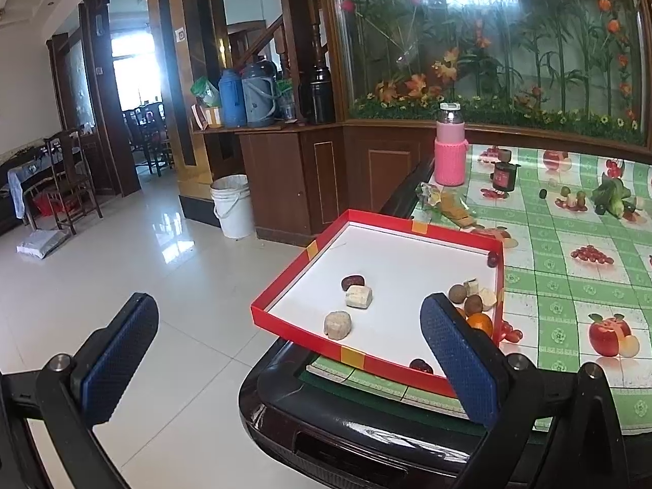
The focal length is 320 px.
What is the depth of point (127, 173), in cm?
339.6
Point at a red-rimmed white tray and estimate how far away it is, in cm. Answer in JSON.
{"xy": [407, 259], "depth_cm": 41.6}
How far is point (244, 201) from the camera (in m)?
2.047
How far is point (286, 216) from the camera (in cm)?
188.8
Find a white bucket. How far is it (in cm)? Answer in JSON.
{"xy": [231, 190], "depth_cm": 201.7}
